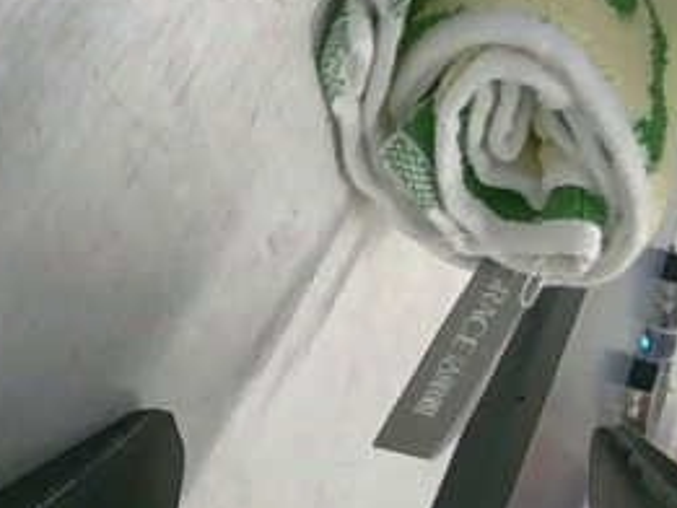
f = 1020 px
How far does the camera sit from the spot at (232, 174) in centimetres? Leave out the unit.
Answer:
15.6
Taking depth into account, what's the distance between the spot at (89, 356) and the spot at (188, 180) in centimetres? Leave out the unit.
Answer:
2.8
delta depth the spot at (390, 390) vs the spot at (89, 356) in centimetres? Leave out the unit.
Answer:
12.3
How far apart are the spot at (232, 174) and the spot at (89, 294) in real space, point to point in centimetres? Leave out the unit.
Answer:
3.5
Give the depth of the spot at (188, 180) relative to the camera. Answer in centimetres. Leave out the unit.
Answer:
14.5
